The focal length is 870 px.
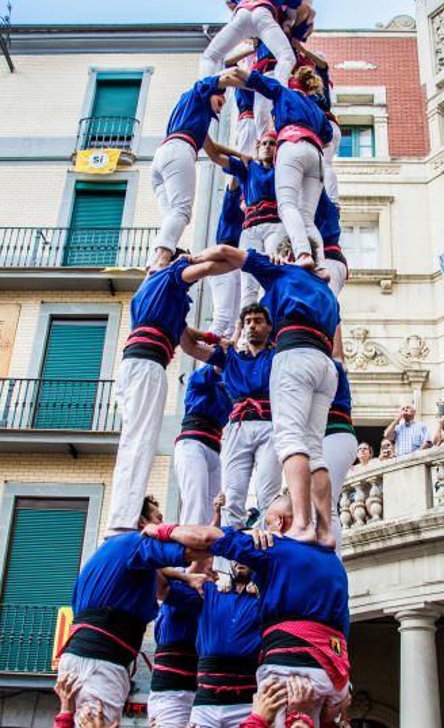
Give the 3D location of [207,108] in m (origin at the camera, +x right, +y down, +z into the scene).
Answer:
(-0.13, -2.25, 7.66)

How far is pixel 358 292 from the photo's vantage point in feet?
60.8

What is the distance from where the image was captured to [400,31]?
21861 mm

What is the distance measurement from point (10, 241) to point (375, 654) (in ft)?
35.5

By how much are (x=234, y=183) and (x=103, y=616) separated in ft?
16.4

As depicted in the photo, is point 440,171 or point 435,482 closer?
point 435,482

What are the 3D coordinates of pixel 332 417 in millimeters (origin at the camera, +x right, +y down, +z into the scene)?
(951, 460, 7516)

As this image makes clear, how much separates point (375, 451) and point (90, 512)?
613 cm

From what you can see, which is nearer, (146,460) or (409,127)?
(146,460)

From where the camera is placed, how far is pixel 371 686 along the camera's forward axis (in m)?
14.2

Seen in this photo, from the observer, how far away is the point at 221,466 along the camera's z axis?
7.37 meters

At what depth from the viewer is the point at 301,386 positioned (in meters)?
5.91

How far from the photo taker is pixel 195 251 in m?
17.8

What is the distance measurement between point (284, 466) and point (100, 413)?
1074cm

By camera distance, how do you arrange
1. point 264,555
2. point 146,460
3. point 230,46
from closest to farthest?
point 264,555 → point 146,460 → point 230,46

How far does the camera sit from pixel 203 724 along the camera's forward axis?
5254 mm

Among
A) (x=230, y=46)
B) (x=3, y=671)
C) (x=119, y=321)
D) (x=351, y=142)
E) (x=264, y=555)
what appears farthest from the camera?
(x=351, y=142)

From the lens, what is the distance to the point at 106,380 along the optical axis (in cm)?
1605

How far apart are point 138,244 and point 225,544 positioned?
13.9 metres

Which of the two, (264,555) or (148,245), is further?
(148,245)

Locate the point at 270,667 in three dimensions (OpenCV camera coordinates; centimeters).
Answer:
(25, 156, 451)

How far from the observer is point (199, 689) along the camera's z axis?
17.8ft

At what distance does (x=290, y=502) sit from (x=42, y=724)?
417 inches
